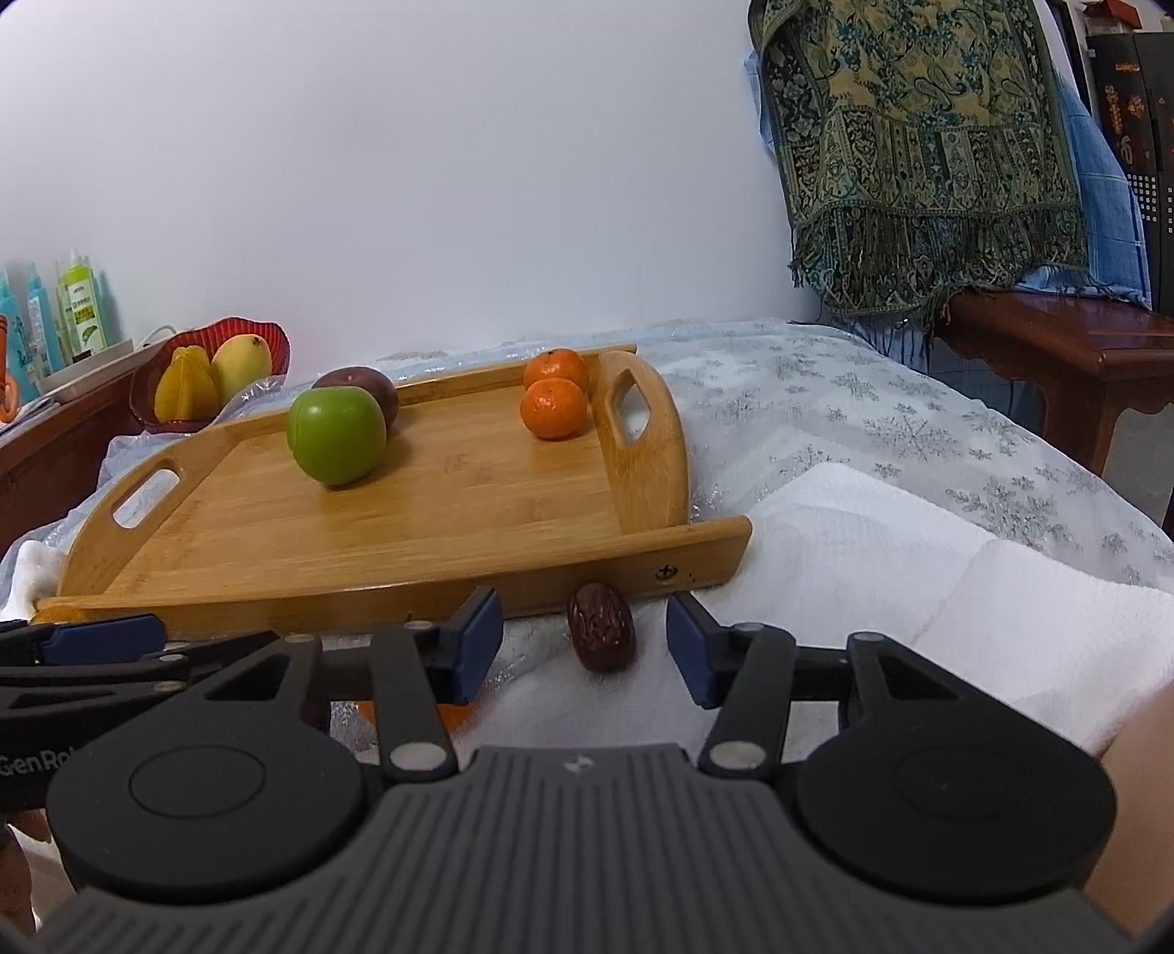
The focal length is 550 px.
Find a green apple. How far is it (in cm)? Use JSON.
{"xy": [336, 432], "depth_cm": 27.3}
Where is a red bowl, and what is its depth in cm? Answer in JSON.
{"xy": [144, 402], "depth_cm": 48.8}
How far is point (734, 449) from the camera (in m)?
0.289
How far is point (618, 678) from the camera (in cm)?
16.5
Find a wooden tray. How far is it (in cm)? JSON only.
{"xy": [470, 501], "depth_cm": 26.1}
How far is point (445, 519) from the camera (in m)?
0.250
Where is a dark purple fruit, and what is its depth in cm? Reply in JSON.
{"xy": [596, 610], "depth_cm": 17.2}
